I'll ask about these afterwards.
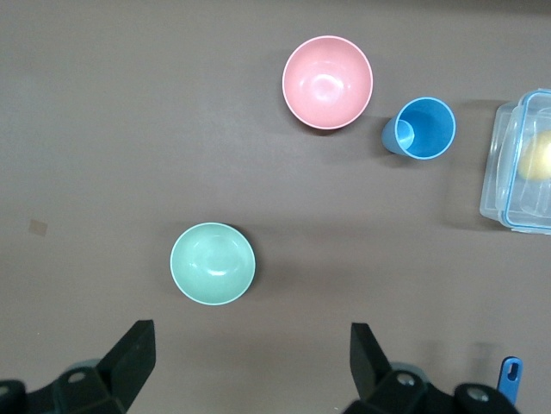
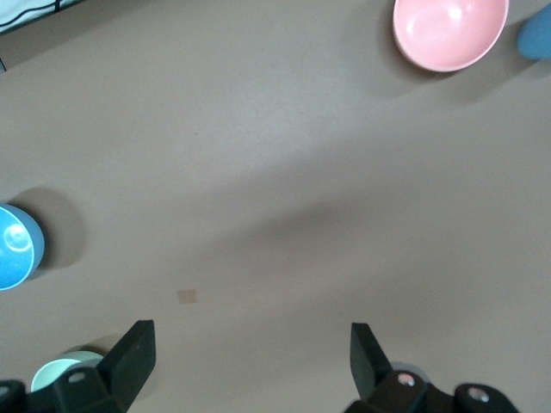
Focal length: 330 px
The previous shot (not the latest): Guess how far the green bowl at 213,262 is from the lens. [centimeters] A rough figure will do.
around 58 centimetres

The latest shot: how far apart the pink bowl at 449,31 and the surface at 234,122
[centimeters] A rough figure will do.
around 32 centimetres

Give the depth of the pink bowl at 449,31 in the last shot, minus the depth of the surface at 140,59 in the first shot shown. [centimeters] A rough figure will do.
-10 centimetres

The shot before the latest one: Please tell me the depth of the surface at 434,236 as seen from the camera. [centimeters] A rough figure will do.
around 58 centimetres

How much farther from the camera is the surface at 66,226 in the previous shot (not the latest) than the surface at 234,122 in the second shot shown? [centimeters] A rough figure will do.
8 centimetres

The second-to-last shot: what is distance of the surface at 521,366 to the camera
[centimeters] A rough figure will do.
around 51 centimetres

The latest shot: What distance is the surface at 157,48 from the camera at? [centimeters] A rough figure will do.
around 47 centimetres

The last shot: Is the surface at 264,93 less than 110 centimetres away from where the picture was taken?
yes

